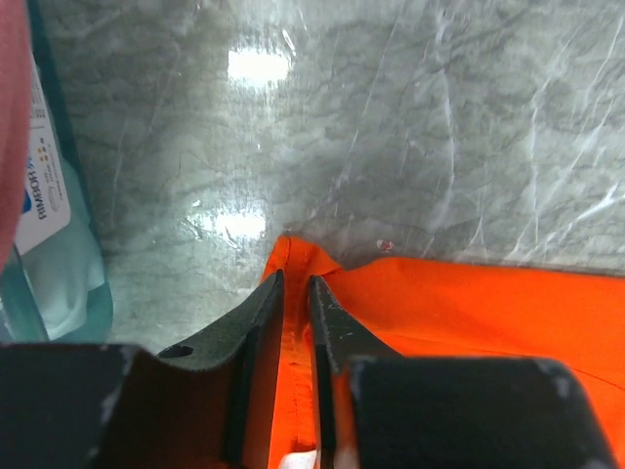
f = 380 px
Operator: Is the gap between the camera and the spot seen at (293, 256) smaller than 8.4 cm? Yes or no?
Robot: no
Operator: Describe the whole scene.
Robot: A black gripper is closed around a fold of bright orange fabric lying on a grey, marble-patterned surface. At the left edge are a clear bluish object with a white printed label and part of a dull pink object. Two bright patches of light reflect off the surface.
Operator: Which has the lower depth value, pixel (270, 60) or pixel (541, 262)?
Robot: pixel (270, 60)
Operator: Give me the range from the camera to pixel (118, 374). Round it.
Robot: 4 cm
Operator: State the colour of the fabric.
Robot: The fabric is bright orange.
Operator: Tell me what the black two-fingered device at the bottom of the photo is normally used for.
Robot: Gripping and picking things up.
